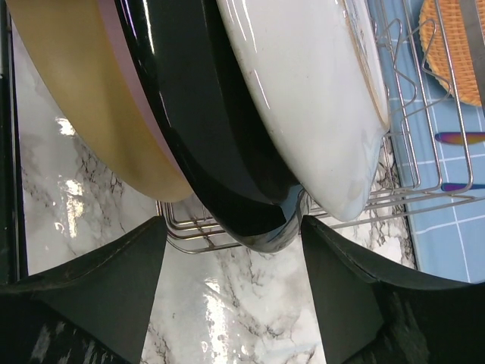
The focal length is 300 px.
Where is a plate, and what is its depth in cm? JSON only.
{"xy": [63, 34], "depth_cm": 10.8}
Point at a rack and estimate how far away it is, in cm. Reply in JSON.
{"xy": [194, 231], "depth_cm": 28.6}
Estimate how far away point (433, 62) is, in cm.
37.3
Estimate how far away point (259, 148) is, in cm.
10.3
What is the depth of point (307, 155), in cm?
10.3
